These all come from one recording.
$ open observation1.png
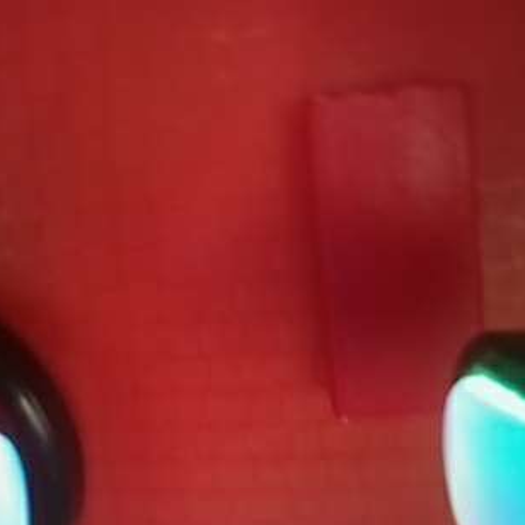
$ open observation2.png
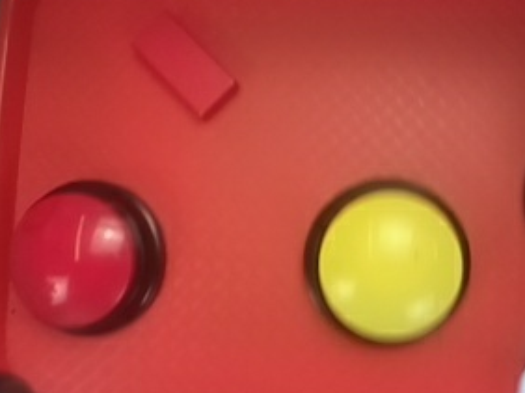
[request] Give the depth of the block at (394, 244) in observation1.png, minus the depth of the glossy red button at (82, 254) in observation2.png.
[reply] -8.4 in
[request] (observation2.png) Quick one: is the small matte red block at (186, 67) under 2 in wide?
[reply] Yes
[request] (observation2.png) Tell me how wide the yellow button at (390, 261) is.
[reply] Around 3.2 in
